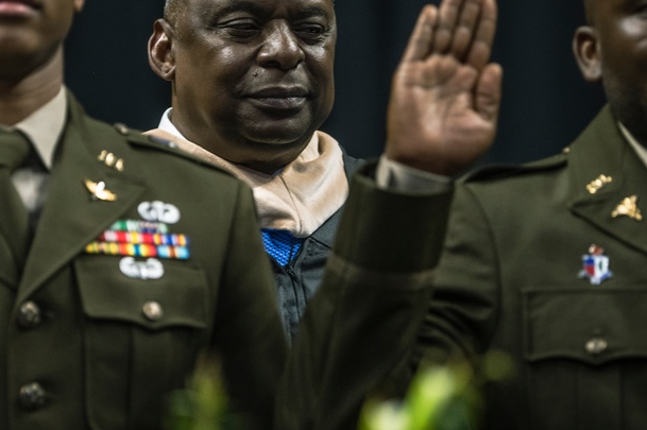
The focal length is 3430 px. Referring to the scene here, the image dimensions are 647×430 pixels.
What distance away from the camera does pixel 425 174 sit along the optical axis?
4279 mm

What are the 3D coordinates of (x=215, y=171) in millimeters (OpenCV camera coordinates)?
(-151, -61, 4772)

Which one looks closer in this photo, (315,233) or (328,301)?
(328,301)

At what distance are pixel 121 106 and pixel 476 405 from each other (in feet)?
10.3

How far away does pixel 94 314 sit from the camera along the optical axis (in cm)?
428

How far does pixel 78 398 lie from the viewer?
423cm

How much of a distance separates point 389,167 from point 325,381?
0.92 feet

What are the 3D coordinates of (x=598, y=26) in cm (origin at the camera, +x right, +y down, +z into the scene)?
(40, -28, 499)

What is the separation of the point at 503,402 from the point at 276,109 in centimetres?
179

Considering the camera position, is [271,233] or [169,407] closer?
[169,407]

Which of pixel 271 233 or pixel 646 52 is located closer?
pixel 646 52

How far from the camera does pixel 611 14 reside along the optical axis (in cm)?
490

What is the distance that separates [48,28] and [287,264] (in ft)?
6.02

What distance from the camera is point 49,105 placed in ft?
14.8

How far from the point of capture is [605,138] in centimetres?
499

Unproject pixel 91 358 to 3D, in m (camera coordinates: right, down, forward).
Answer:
(-0.29, 0.18, 4.27)

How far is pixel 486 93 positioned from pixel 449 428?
1.56 meters

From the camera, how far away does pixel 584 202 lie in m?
4.86

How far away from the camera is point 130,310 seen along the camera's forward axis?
4.34m

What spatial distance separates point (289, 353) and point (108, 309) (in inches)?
13.1

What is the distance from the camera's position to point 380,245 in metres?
4.19
